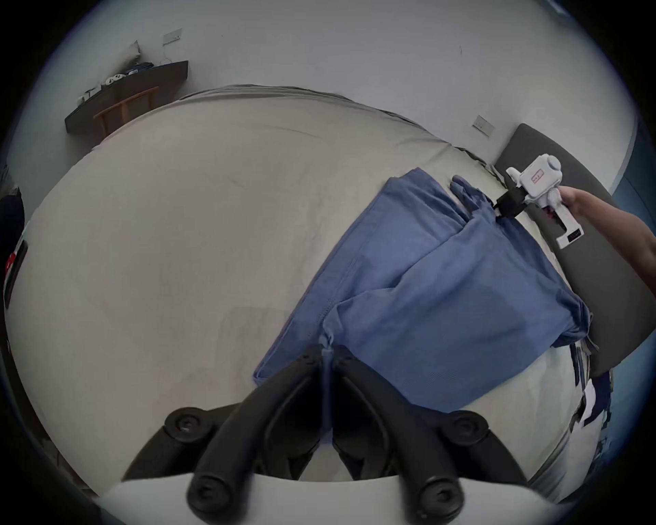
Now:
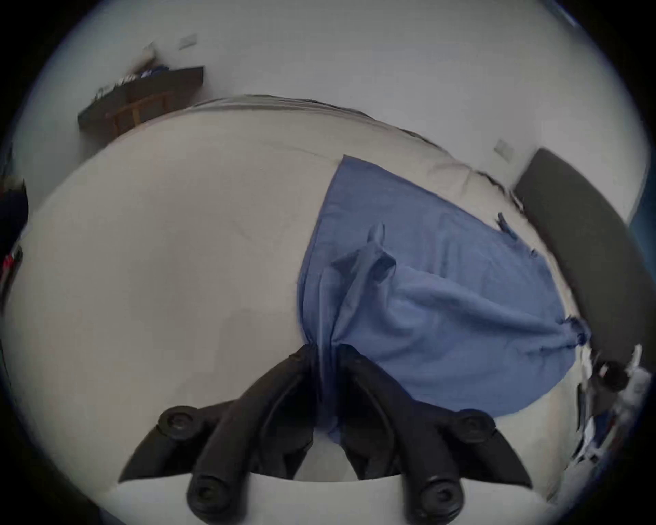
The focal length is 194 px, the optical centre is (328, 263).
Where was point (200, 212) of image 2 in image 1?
[205, 173]
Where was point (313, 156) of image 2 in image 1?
[294, 133]
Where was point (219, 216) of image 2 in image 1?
[221, 174]
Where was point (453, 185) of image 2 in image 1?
[421, 155]
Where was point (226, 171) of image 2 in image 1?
[222, 146]
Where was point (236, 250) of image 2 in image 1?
[235, 193]
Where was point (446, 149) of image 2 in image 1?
[426, 128]
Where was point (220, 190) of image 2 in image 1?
[220, 159]
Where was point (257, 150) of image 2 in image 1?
[247, 130]
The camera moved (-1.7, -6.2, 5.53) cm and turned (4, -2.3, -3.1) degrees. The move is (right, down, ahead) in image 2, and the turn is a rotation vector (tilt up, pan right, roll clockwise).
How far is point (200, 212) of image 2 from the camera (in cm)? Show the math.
Same point in image 1: (205, 173)
Lens distortion: too large to triangulate
Depth by eye ≈ 17.1 cm
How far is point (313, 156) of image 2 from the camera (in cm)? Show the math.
Same point in image 1: (294, 133)
Lens distortion: too large to triangulate
Depth by eye ≈ 31.0 cm
